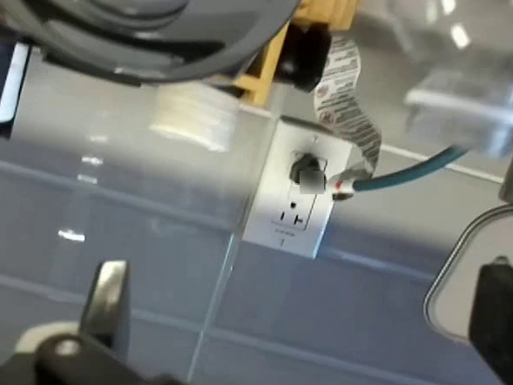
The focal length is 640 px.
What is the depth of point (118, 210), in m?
0.55
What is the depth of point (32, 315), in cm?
57.4
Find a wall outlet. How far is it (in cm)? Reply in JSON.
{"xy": [287, 219], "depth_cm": 55.7}
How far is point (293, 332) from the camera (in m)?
0.59
